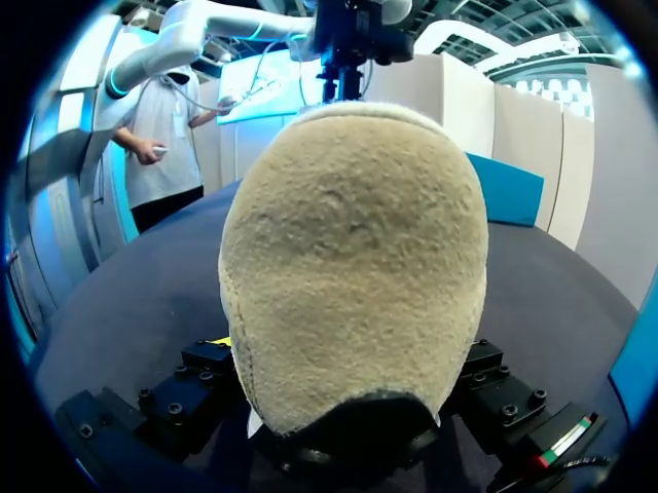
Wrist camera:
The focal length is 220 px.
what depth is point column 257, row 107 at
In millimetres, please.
1440 mm
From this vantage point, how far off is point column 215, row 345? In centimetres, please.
7.1 cm
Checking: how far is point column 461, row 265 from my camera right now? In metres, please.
0.049 m
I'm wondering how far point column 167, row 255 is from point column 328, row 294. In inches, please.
11.8 in
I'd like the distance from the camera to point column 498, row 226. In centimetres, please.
38.5 cm
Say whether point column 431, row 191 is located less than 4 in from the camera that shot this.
yes
